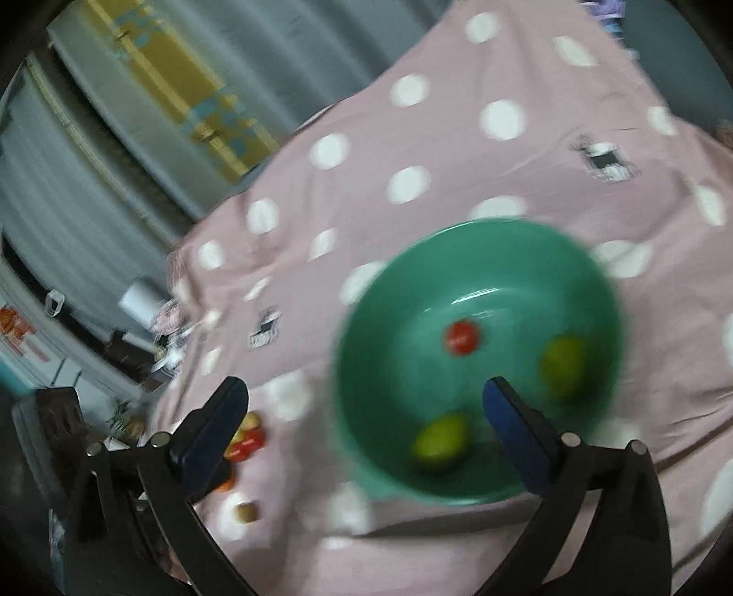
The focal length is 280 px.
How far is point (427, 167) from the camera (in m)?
0.418
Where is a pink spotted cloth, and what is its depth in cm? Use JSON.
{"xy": [517, 110], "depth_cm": 31.1}
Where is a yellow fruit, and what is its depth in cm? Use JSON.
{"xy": [441, 444], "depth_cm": 16.4}
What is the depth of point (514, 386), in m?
0.186
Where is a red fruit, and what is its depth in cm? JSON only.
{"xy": [462, 336], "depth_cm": 22.1}
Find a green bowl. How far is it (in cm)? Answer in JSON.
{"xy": [517, 278], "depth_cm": 21.5}
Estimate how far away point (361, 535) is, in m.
0.151
